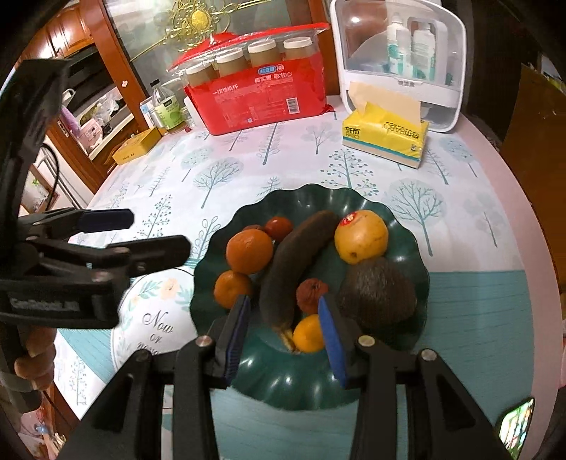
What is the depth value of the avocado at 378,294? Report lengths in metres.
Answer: 0.145
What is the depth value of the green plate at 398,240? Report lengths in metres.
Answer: 0.201
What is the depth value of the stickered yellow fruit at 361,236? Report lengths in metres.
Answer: 0.180
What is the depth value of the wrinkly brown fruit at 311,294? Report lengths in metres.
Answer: 0.180
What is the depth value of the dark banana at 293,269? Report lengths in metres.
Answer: 0.193
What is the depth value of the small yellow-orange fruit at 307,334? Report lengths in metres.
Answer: 0.163
